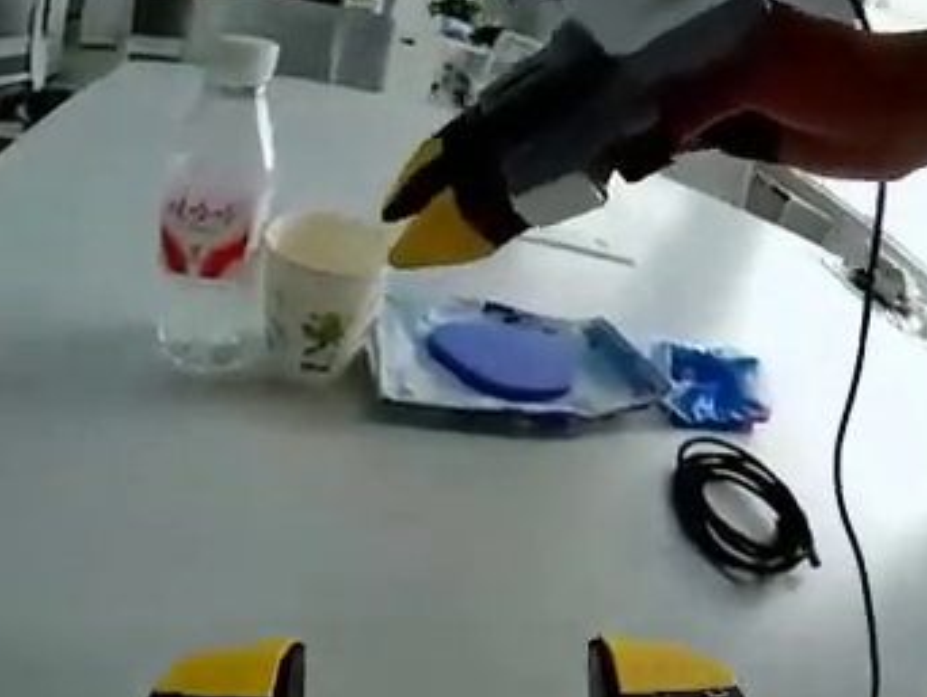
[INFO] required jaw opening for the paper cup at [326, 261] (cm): 5.8
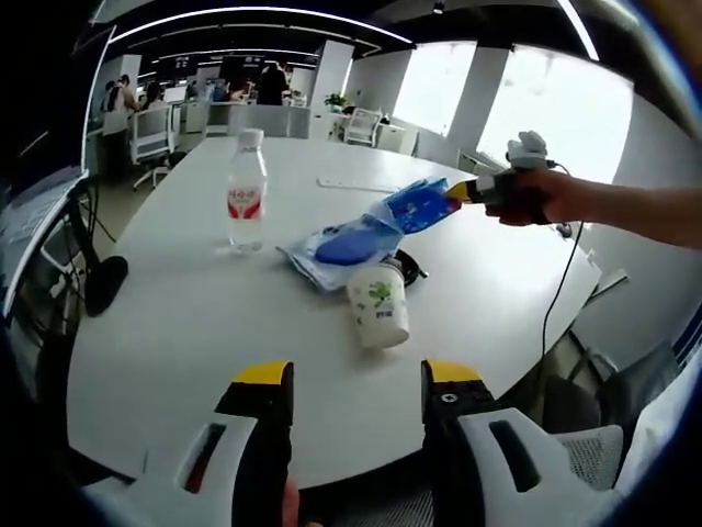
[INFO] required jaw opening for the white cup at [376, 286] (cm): 5.7
